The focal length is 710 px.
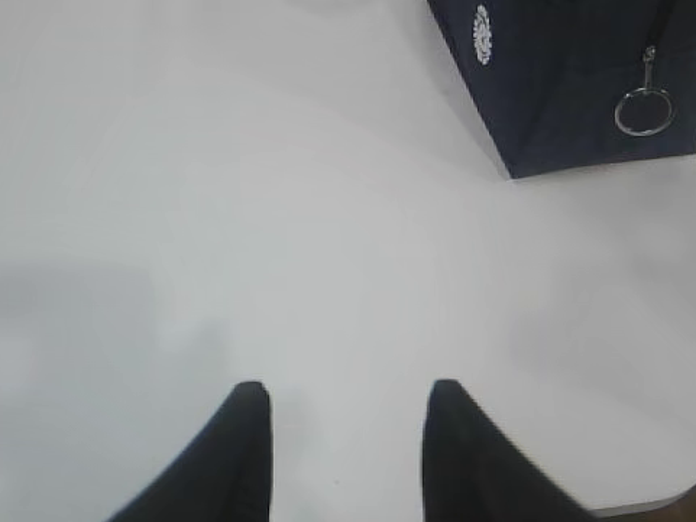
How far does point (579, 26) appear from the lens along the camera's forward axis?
1.157ft

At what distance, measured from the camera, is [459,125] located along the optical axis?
46.5 cm

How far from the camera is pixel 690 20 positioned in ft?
1.178

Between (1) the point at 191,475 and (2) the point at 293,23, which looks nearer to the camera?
(1) the point at 191,475

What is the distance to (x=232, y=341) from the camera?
377 millimetres

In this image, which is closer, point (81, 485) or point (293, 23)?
point (81, 485)

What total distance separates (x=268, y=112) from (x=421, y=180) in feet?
0.383

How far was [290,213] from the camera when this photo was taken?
1.397ft

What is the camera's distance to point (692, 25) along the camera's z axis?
362mm

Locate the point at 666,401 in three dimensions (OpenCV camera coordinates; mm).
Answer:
(155, 68, 355)

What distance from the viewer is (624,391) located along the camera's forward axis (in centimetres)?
35.8

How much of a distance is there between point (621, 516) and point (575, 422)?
4.5cm

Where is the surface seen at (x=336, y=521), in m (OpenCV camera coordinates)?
(-0.005, 0.117, 0.325)

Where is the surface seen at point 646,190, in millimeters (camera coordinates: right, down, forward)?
(178, -42, 430)

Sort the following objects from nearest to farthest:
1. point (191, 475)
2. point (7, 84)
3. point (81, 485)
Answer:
point (191, 475) → point (81, 485) → point (7, 84)

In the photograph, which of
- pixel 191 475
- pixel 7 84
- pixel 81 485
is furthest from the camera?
pixel 7 84

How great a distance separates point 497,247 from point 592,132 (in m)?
0.084

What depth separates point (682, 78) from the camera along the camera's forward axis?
0.383m

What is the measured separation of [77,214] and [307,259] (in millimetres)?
144

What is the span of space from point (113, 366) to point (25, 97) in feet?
0.747

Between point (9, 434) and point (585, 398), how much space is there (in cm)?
28.3

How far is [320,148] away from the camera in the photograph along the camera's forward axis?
456mm

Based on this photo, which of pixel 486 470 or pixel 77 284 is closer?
pixel 486 470
